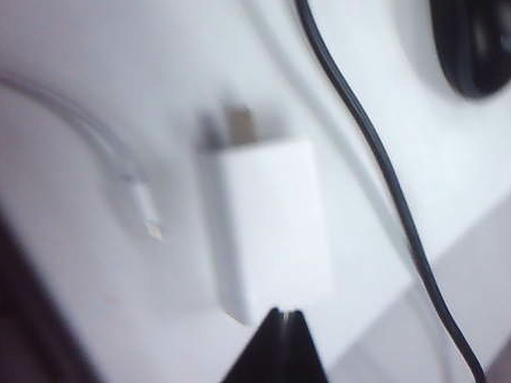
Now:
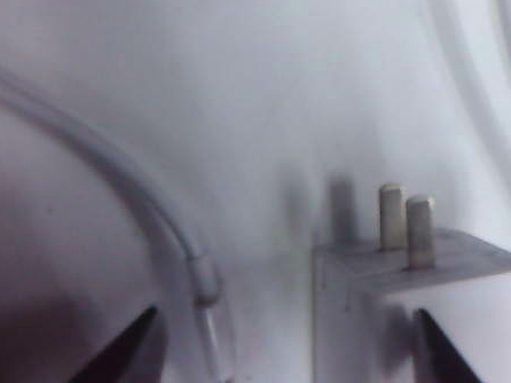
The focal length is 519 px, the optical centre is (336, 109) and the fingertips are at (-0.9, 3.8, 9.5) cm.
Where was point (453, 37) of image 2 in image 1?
[259, 23]
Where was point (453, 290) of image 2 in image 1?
[267, 151]
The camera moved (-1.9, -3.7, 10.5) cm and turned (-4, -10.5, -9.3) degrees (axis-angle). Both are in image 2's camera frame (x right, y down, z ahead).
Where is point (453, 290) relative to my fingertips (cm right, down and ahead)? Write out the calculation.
Match in image 1: (267, 151)
Lens distortion: small
Corrected for the turn = (267, 151) rotated by (4, 10.5, 9.3) degrees = (359, 111)
Parallax in y = 111 - 290 = -179 px
Pixels from centre = 111 - 109 = 2 px
Depth = (focal length · move down - pixels from centre · move ahead) / parallax = (519 · (-3.7) - 2 · 10.5) / (-179) = (-1920.3 - 21) / (-179) = -1941.3 / (-179) = 10.8 cm
Right of the camera = (x - centre x) · depth / focal length = (453 - 336) · 10.8 / 519 = 2.4 cm
Down from the camera = (y - centre y) · depth / focal length = (290 - 109) · 10.8 / 519 = 3.8 cm
Offset = (right, down, depth) - fingertips = (2.4, 3.8, 10.8) - (-0.9, 3.8, 9.5) = (3.3, 0.0, 1.3) cm
Between the fingers? maybe
